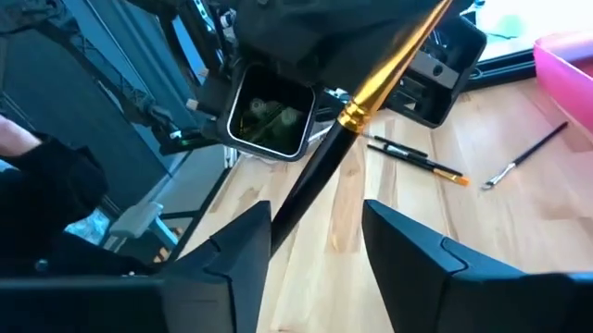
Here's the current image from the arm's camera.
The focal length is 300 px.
<question>Report the depth value at the spot at pixel x=300, y=259.</question>
<answer>Around 36.5 cm</answer>
<question>quick check: the spot at pixel x=157, y=185 or the spot at pixel x=161, y=122 closer to cam?</question>
<answer>The spot at pixel x=161, y=122</answer>
<question>How do the spot at pixel x=257, y=306 and the spot at pixel x=435, y=178 compare, which is closer to the camera?</question>
<answer>The spot at pixel x=257, y=306</answer>
<question>Depth check: is the spot at pixel x=296, y=100 in front of the spot at pixel x=578, y=150 from the camera's point of view?</question>
<answer>Yep</answer>
<question>Distance of the spot at pixel x=296, y=100 relative to the spot at pixel x=161, y=122?</question>
<answer>Around 67.4 cm</answer>
